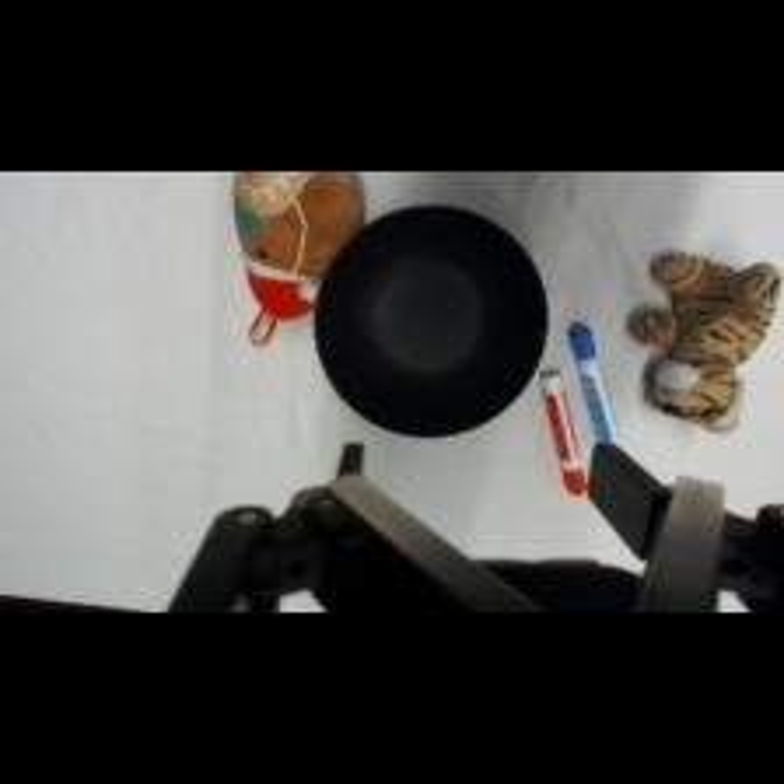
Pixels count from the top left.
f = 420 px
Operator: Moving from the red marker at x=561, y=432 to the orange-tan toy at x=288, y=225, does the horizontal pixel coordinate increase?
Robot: no
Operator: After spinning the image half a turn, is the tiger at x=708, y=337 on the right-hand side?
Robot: no
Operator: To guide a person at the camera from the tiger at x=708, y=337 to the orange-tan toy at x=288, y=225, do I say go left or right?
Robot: left
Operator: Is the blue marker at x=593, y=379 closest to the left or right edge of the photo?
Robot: right
